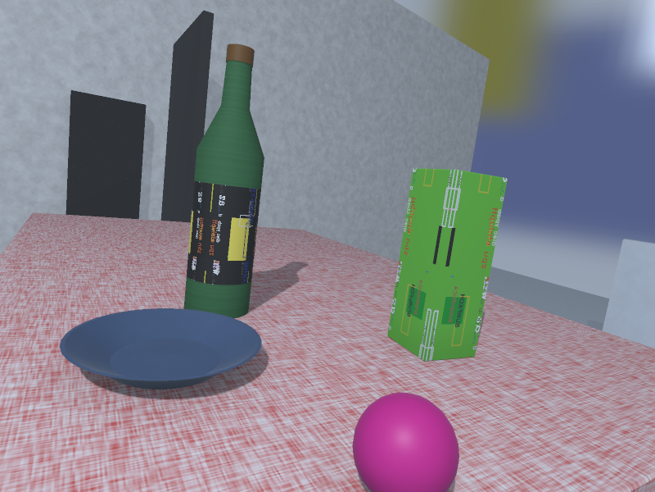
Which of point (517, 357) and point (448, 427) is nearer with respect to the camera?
point (448, 427)

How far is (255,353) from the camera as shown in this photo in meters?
0.342

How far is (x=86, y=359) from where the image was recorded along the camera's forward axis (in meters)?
0.313

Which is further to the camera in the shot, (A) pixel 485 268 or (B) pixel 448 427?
(A) pixel 485 268

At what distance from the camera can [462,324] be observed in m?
0.441

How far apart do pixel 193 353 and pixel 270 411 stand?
105mm

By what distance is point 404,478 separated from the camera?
0.201 meters

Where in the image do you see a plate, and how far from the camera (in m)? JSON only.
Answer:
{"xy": [160, 347], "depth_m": 0.373}

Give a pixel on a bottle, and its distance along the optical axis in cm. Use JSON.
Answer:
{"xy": [226, 198], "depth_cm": 45.4}

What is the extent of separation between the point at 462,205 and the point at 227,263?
10.10 inches

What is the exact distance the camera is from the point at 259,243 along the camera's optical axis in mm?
1048

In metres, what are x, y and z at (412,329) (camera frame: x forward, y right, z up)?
(0.448, 0.090, -0.089)

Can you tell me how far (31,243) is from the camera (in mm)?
728

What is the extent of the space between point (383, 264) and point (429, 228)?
0.553m

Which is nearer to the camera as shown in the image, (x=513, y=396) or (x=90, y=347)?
(x=90, y=347)

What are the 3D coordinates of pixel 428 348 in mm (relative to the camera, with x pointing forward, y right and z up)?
(427, 103, -104)

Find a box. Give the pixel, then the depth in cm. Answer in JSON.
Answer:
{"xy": [445, 261], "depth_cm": 41.6}

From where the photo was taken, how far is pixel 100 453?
236mm

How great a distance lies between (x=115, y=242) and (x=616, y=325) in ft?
6.551

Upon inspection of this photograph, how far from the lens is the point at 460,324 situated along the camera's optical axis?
1.443ft

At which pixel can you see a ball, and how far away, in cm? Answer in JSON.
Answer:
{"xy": [405, 445], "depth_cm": 20.4}
